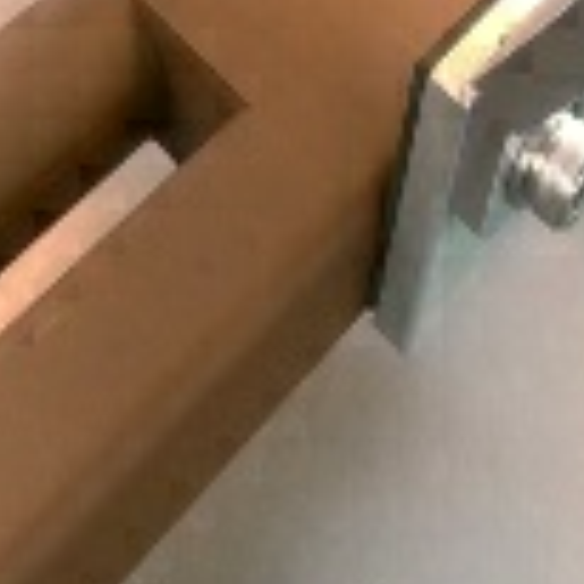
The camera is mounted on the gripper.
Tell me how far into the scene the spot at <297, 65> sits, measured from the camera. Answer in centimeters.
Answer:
14.8
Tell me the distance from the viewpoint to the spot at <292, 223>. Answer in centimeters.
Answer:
13.4
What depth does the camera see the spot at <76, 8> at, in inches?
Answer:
6.0
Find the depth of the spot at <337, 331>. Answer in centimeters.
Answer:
15.1
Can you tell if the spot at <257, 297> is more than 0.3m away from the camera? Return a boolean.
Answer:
False
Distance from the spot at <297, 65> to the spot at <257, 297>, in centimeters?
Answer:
3.5
